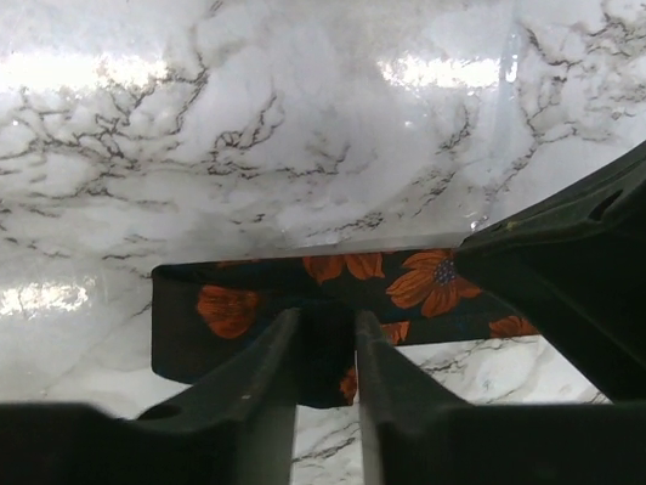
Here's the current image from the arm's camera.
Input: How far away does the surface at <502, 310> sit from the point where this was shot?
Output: In camera coordinates, the surface at <502, 310> has a depth of 20.4 cm.
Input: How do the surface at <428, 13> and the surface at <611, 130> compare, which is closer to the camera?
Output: Of the surface at <428, 13> and the surface at <611, 130>, nearest the camera position is the surface at <428, 13>.
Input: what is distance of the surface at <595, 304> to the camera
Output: The surface at <595, 304> has a depth from the camera of 12.1 cm.
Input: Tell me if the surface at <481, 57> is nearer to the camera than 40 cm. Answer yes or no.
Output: yes
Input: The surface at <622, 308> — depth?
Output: The camera's distance to the surface at <622, 308> comes out to 11.5 cm.
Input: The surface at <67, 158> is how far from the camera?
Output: Measured from the camera, the surface at <67, 158> is 15.6 cm away.
